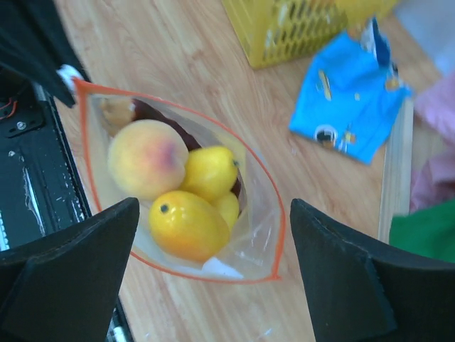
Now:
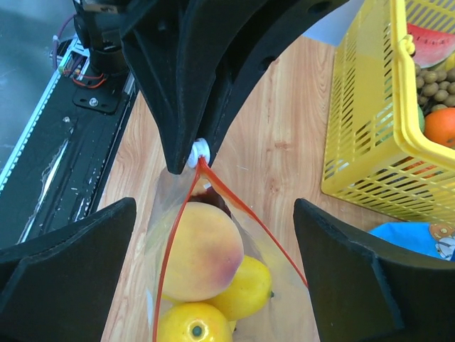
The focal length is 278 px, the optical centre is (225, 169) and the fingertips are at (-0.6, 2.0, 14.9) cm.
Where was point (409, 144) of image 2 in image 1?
out of view
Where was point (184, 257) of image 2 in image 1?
[128, 163]
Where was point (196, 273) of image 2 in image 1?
[142, 170]
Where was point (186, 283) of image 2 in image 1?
[141, 181]
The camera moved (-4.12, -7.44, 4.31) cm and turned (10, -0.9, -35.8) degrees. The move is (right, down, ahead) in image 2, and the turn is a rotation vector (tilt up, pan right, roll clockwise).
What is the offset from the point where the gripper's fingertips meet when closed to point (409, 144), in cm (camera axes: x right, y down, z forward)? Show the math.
Same point in image 1: out of view, so can't triangulate
Depth by eye ~ 28.9 cm
Right of the camera ~ 19.4 cm
Down from the camera ~ -2.5 cm
Offset = (right, down, depth) - fingertips = (19.4, -2.5, 28.9) - (-0.6, 2.0, 14.9) = (20.0, -4.5, 14.0) cm
Between the fingers? no
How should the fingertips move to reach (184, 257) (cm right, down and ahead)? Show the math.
Same point in image 1: (128, 163)
Lens distortion: small
Corrected for the turn = (128, 163) rotated by (-10, 0.9, 35.8) degrees = (140, 155)
Shift in y = 155 - 257 = -102 px
Pixels from centre = 155 - 169 = -14 px
Depth = (focal length * move down - pixels from centre * move ahead) / shift = (278 * (-7.44) - (-14) * 4.31) / (-102) = (-2068.32 - (-60.34)) / (-102) = -2007.98 / (-102) = 19.7 cm
Right of the camera = (x - centre x) * depth / focal length = (184 - 225) * 19.7 / 278 = -2.9 cm
Down from the camera = (y - centre y) * depth / focal length = (257 - 169) * 19.7 / 278 = 6.2 cm
Offset = (right, down, depth) - fingertips = (-2.9, 6.2, 19.7) - (-0.6, 2.0, 14.9) = (-2.3, 4.2, 4.8) cm
Between the fingers? no
